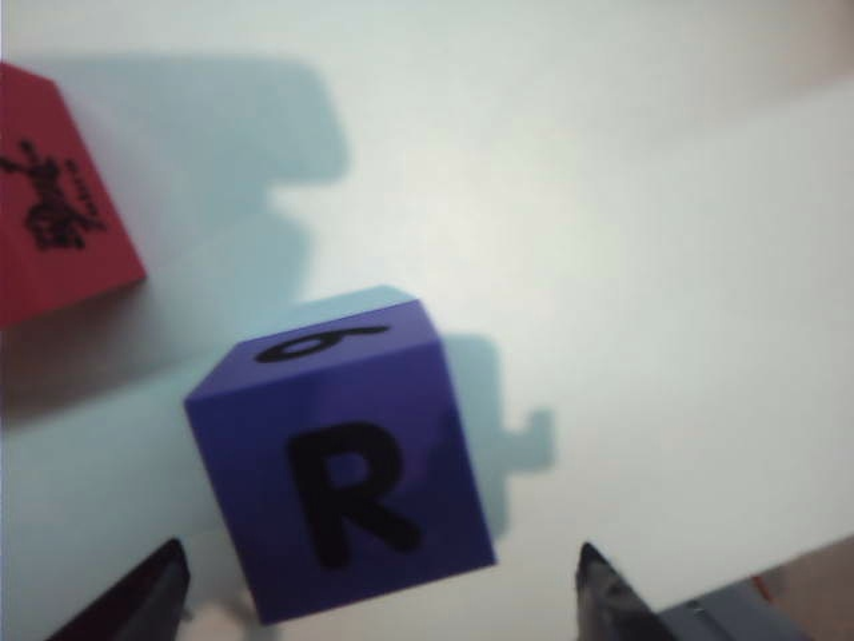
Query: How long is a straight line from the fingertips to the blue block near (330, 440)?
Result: 1.2 inches
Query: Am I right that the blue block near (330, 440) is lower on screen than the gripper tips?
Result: no
